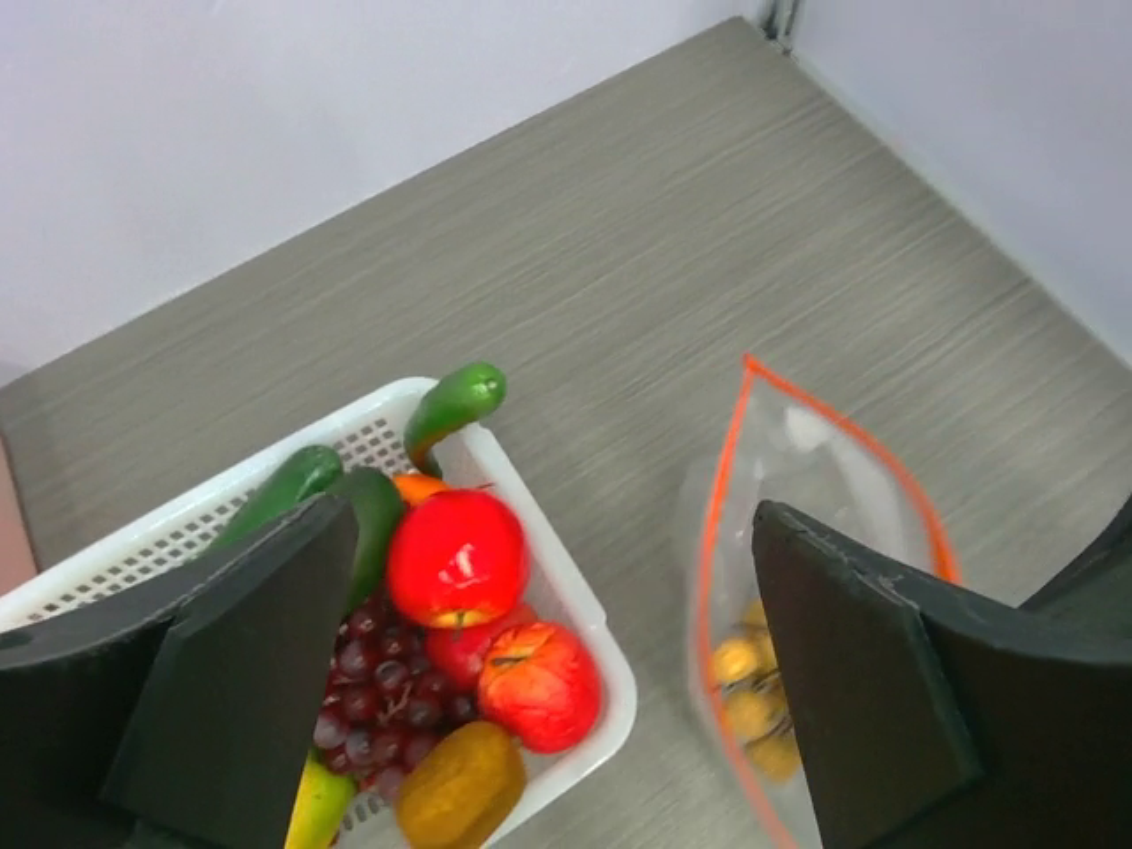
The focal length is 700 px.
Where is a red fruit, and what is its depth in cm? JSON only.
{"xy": [457, 549], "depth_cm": 36.8}
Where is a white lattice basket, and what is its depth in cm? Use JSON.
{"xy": [151, 547], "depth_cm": 42.9}
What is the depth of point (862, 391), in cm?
55.6
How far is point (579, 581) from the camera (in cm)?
40.4
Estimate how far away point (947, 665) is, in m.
0.076
